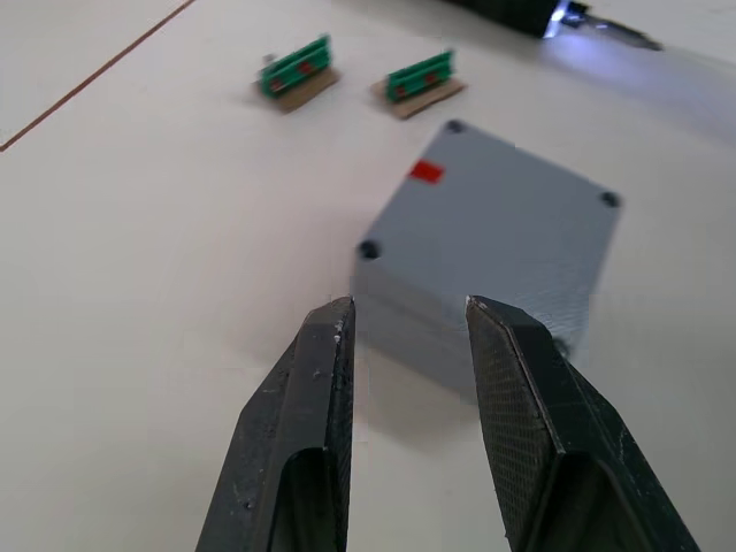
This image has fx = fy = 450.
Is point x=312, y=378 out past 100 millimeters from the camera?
nope
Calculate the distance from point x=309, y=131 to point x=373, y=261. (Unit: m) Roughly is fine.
approx 0.13 meters
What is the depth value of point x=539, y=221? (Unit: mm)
It's roughly 153 millimeters from the lens.
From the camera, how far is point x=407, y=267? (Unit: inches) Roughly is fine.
Close to 5 inches.
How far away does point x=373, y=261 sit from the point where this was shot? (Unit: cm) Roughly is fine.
14 centimeters or so.
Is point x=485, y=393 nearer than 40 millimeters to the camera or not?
nope
